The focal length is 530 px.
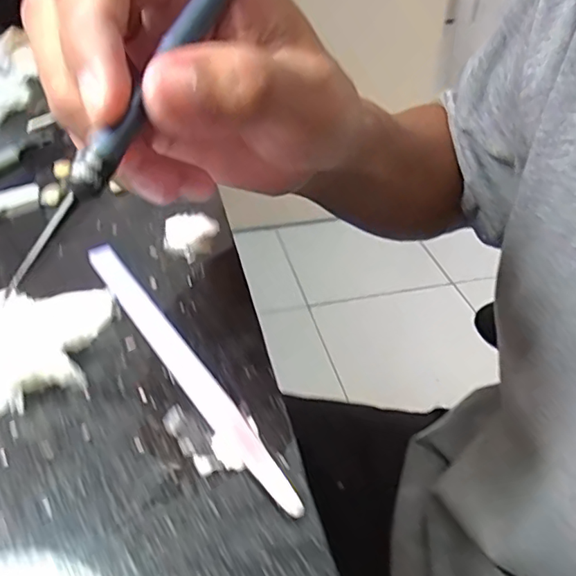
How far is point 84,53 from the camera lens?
0.12 meters

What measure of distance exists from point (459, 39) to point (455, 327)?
0.76 metres

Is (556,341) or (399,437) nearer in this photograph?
(556,341)

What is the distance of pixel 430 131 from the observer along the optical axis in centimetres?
37.5

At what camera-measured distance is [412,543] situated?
1.270 feet

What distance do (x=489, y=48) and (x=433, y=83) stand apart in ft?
4.16

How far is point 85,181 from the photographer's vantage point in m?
0.12

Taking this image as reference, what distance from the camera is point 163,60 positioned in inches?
5.18

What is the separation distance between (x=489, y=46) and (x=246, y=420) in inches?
10.57

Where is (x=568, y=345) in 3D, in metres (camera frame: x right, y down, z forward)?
(0.124, 0.026, 0.242)

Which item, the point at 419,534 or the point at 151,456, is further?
the point at 419,534

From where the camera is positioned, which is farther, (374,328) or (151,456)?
(374,328)

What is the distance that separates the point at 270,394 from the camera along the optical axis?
0.16 metres

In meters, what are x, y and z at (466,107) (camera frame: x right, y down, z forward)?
(0.109, -0.110, 0.337)

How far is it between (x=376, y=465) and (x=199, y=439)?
38.2 cm

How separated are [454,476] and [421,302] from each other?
110.2cm

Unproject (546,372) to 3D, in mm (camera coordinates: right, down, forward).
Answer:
(128, 42, 270)

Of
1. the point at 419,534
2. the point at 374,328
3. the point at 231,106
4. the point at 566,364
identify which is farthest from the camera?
the point at 374,328

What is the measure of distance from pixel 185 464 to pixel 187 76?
102 millimetres

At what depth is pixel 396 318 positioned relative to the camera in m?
1.44

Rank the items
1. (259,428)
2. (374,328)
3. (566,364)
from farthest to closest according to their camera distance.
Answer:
(374,328)
(566,364)
(259,428)

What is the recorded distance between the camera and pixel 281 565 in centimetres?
12.5

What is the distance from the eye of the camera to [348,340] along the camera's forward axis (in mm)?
1414
